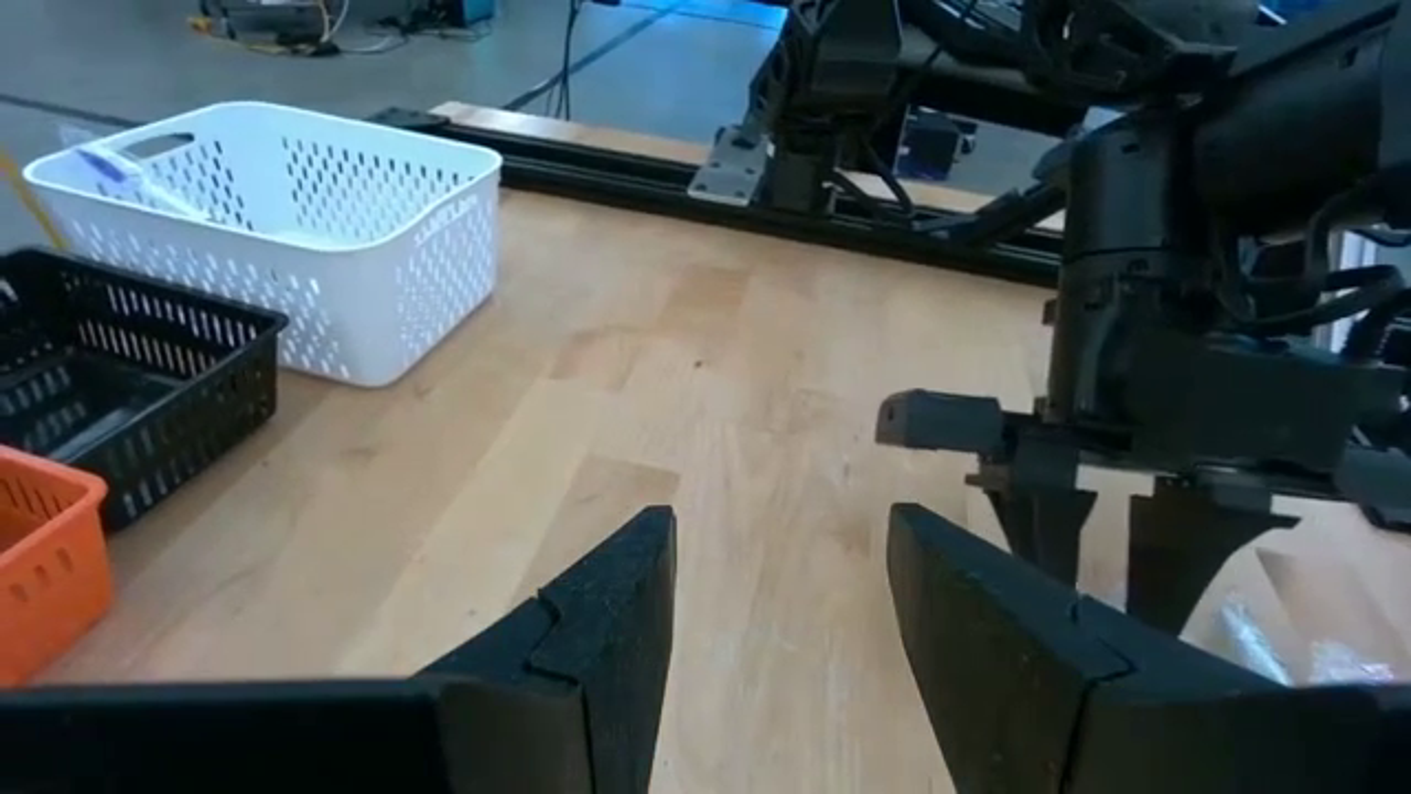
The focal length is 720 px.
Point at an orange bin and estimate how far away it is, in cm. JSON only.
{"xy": [56, 576], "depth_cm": 22.9}
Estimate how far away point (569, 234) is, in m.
0.537
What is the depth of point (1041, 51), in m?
0.266
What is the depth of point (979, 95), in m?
0.831
